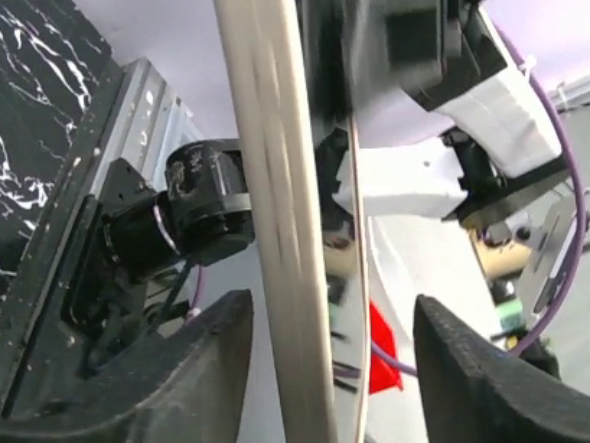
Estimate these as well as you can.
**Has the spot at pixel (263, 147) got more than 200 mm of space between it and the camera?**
no

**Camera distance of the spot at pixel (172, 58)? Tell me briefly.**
700 mm from the camera.

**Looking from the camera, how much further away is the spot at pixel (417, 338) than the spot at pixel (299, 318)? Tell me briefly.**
Looks like 29 mm.

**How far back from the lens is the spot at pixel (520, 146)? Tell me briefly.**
Around 451 mm.

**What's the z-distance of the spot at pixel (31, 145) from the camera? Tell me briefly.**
About 464 mm from the camera.

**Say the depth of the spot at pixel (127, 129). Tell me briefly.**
Maybe 609 mm.

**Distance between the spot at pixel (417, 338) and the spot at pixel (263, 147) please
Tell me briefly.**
Roughly 69 mm in a straight line.

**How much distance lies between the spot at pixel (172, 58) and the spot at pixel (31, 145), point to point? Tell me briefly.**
Approximately 279 mm.

